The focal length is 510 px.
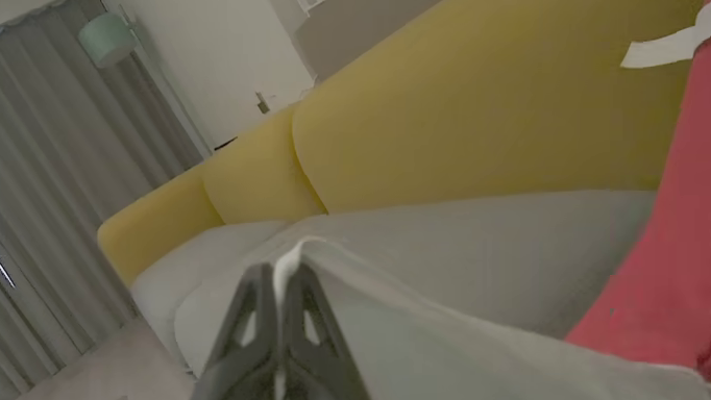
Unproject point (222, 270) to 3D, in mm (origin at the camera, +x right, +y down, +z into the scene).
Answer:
(-377, 200, 1406)

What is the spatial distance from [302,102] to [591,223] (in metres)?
0.998

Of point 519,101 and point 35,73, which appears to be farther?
point 35,73

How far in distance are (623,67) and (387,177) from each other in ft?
1.979

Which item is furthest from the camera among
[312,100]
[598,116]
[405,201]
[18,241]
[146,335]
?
[18,241]

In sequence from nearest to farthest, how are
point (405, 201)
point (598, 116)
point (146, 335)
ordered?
point (598, 116)
point (405, 201)
point (146, 335)

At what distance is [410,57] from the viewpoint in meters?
1.008

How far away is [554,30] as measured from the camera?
2.427 ft

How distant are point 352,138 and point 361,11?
17.44 inches

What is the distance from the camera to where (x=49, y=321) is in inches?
115.98

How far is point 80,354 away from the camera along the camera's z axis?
3.014 meters

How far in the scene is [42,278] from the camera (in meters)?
2.950

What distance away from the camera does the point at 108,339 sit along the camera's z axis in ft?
9.908

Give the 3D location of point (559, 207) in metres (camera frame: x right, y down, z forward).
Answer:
(0.268, 0.012, 0.725)

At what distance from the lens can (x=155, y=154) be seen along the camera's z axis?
132.06 inches

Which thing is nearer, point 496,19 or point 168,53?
point 496,19

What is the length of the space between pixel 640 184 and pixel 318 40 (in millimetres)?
1219

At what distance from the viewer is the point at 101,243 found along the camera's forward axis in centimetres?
244.3

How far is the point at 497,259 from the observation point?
2.124ft

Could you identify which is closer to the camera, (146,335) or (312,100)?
(312,100)

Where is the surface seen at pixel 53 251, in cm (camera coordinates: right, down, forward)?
(-192.2, 32.2, 299.4)

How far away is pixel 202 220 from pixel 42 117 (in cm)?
144.3

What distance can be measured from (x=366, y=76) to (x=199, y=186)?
1.648 metres
